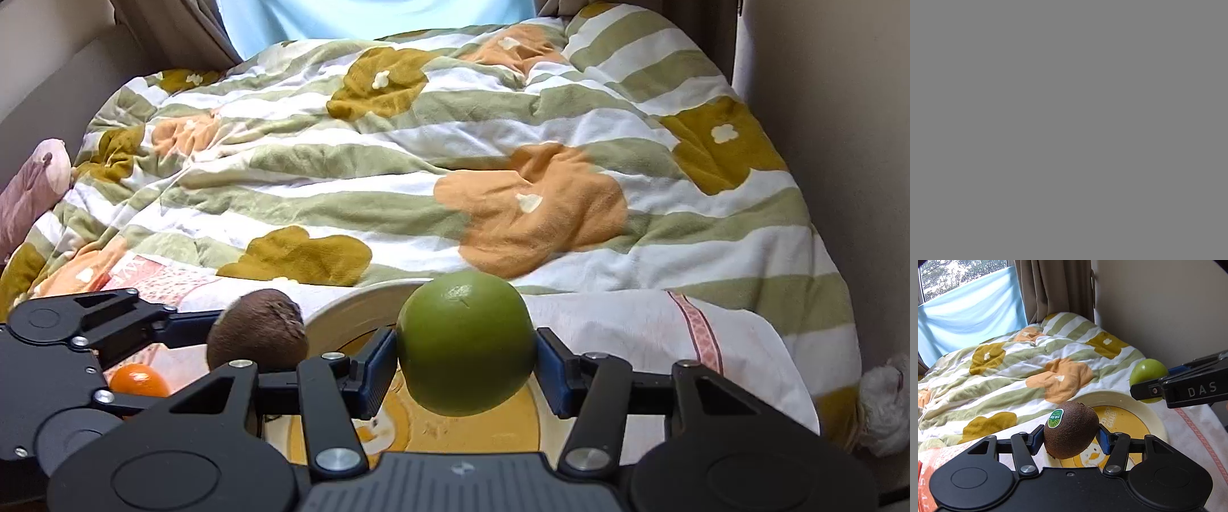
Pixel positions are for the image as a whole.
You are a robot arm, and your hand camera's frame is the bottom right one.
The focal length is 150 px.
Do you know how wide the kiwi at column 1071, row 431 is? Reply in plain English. My estimate is 2 inches.
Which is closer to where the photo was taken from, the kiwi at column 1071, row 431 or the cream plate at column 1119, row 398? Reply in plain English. It looks like the kiwi is nearer.
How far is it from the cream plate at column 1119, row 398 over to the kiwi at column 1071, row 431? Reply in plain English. My estimate is 7 inches.
